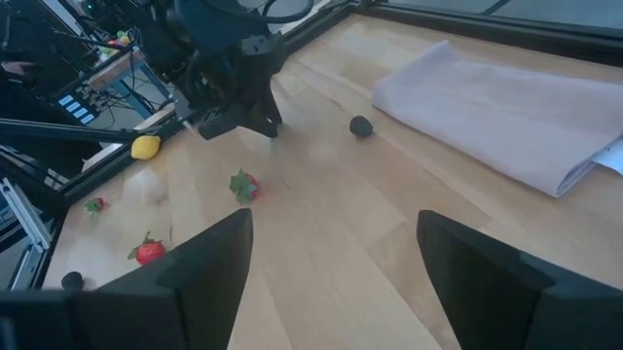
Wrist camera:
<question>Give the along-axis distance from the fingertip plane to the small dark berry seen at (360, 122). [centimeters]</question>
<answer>28.1 cm.</answer>
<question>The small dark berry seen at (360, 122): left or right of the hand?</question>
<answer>Confirmed: right.</answer>
